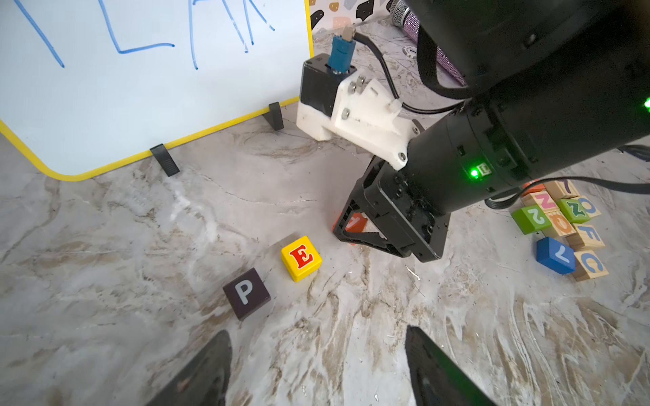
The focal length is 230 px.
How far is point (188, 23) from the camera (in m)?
0.212
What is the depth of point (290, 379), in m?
0.181
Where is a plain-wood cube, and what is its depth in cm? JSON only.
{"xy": [560, 189], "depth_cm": 31.4}
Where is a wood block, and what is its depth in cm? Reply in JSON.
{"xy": [585, 240], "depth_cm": 27.7}
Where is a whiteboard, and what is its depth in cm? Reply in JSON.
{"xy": [123, 76], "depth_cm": 20.1}
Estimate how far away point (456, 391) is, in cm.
6.2
